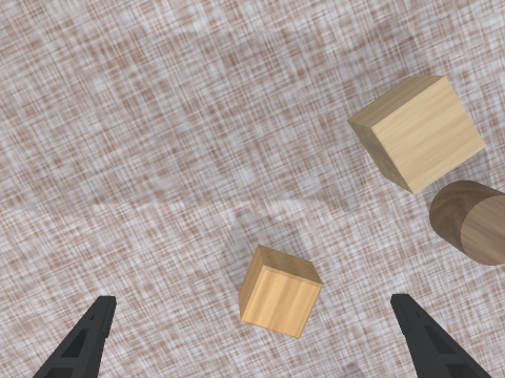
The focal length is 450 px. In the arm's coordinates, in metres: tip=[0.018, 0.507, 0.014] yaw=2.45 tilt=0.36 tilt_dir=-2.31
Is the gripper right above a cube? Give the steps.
Cube: at (279, 292)
Where the gripper would land: (247, 261)
Offset right in the picture ≈ 0.010 m
Offset up in the picture ≈ -0.003 m
Picture right, in the arm's axes = (cos(yaw), sin(yaw)) = (cos(2.45), sin(2.45)) = (-0.770, 0.638)
Picture up, in the arm's axes = (-sin(yaw), cos(yaw)) = (-0.638, -0.770)
Move = offset right × picture right + offset up × picture up = 0.010 × (-0.770, 0.638) + (-0.003) × (-0.638, -0.770) = (-0.006, 0.009) m
Target = tip + move = (0.018, 0.507) + (-0.006, 0.009) = (0.012, 0.516) m
Distance to move = √((-0.006)² + 0.009²) = 0.011 m
Lined up (within 0.02 m)? 0.011 < 0.02, so yes
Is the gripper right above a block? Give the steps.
Block: at (417, 131)
Where the gripper would land: (247, 261)
Offset right in the picture ≈ 0.055 m
Offset up in the picture ≈ 0.059 m
Picture right, in the arm's axes = (cos(yaw), sin(yaw)) = (cos(2.45), sin(2.45)) = (-0.770, 0.638)
Picture up, in the arm's axes = (-sin(yaw), cos(yaw)) = (-0.638, -0.770)
Move = offset right × picture right + offset up × picture up = 0.055 × (-0.770, 0.638) + 0.059 × (-0.638, -0.770) = (-0.080, -0.010) m
Target = tip + move = (0.018, 0.507) + (-0.080, -0.010) = (-0.062, 0.497) m
Distance to move = √((-0.080)² + (-0.010)²) = 0.081 m
Lined up (within 0.02 m)? 0.081 ≥ 0.02, so no
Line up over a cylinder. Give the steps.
Cylinder: at (482, 222)
Where the gripper would land: (247, 261)
Offset right in the picture ≈ 0.085 m
Offset up in the picture ≈ 0.025 m
Picture right, in the arm's axes = (cos(yaw), sin(yaw)) = (cos(2.45), sin(2.45)) = (-0.770, 0.638)
Picture up, in the arm's axes = (-sin(yaw), cos(yaw)) = (-0.638, -0.770)
Move = offset right × picture right + offset up × picture up = 0.085 × (-0.770, 0.638) + 0.025 × (-0.638, -0.770) = (-0.081, 0.035) m
Target = tip + move = (0.018, 0.507) + (-0.081, 0.035) = (-0.063, 0.542) m
Distance to move = √((-0.081)² + 0.035²) = 0.088 m
Lined up before the move (within 0.02 m)? 0.088 ≥ 0.02, so no
